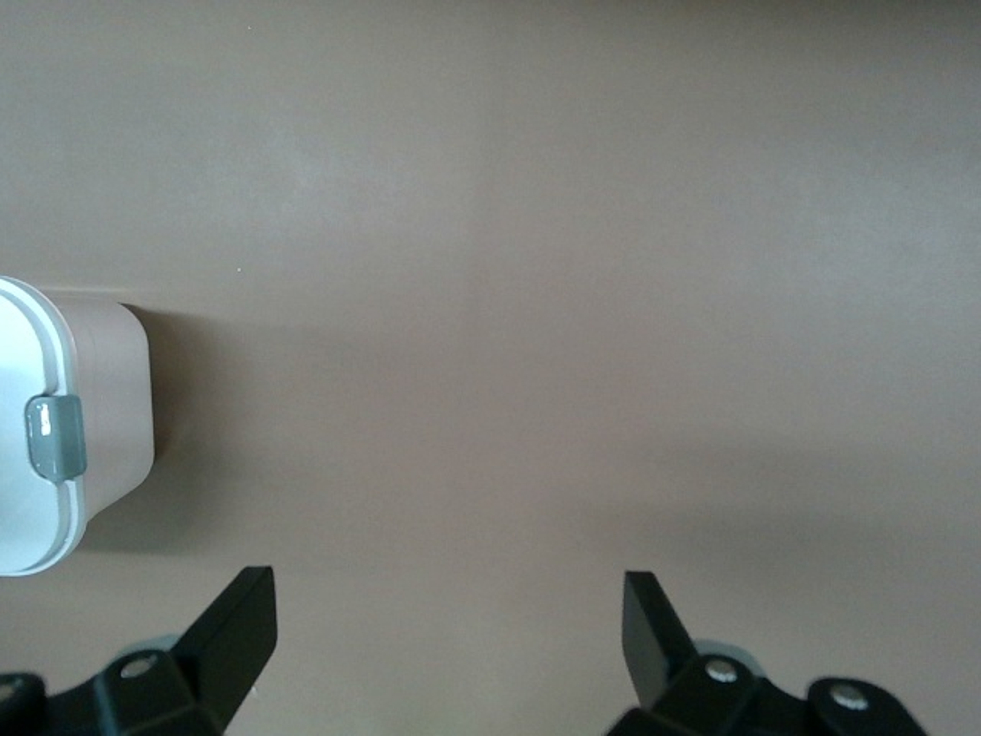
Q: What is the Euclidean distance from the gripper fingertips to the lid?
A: 38.5 centimetres
